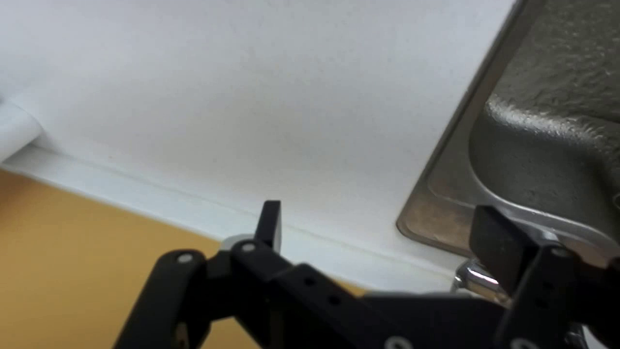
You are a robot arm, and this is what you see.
<question>Checking: how far is point [399, 135] from my camera right now?</question>
<answer>I'd estimate 38.2 cm.</answer>
<question>Estimate how far point [169, 142] lies from point [460, 266] in the physical scene.</question>
<answer>About 41.4 cm.</answer>
<question>What's the distance from my viewpoint to point [460, 266]?</question>
<answer>I'd estimate 41.5 cm.</answer>
<question>depth check: point [423, 59] beyond point [169, 142]? True or false?</question>
<answer>False</answer>
